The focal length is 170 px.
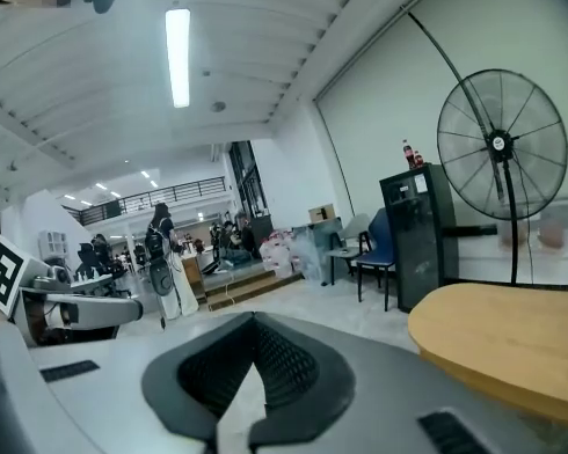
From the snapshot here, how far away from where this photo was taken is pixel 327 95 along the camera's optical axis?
2.189 meters

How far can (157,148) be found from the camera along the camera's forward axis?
7.567ft

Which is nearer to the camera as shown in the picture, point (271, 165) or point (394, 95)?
point (394, 95)

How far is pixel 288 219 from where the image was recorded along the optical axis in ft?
12.241

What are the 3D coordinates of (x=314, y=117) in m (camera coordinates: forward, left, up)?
(2.395, -0.495, 1.630)

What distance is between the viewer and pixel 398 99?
4.717ft

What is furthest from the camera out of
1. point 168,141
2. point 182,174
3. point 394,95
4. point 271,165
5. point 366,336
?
point 182,174

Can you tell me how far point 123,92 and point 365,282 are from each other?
3.656 meters

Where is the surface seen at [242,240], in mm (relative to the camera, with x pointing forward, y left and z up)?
(3337, 801, -261)

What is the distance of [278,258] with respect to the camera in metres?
2.637

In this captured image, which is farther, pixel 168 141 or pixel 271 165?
pixel 271 165

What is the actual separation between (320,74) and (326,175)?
4.497ft

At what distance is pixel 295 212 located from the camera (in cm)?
341.7

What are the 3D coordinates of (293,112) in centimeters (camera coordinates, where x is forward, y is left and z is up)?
(262.7, -20.7, 188.5)

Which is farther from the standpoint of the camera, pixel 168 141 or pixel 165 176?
pixel 165 176

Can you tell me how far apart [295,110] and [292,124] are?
0.771ft

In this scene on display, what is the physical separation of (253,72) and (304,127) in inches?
43.26

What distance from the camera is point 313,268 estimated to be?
2.333 meters

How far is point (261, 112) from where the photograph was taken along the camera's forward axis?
2874mm

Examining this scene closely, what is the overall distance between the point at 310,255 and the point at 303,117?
207.6cm

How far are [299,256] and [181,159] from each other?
4.198m

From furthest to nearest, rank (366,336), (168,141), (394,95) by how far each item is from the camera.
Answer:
(168,141) → (394,95) → (366,336)

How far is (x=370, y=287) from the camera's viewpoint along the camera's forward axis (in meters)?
1.825
